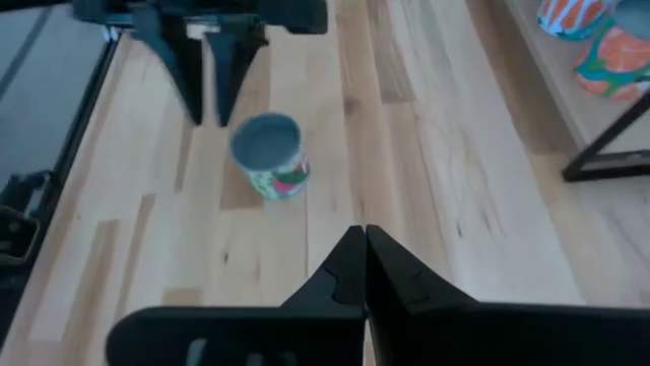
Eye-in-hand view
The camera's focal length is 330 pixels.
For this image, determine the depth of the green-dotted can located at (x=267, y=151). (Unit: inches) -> roughly 11.5 inches
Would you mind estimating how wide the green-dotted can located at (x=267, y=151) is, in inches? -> roughly 2.2 inches
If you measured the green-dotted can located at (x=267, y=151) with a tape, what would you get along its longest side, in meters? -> roughly 0.082 meters
